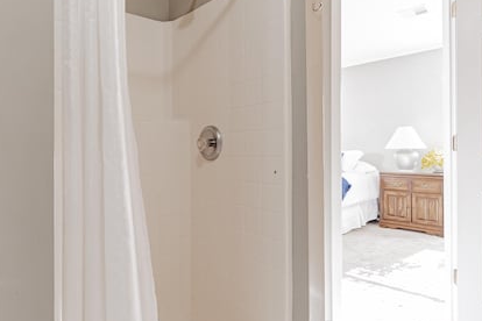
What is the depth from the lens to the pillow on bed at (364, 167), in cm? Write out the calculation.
Opposite edges: (354, 168), (378, 172)
True size across the line of sight ≈ 35.8 cm
Size in the image = sqrt((378 - 354)^2 + (172 - 168)^2) = 24 px
Focal length ≈ 340 px
Depth = focal length * true size / size in the image = 340 * 35.8 / 24 = 507.2 cm
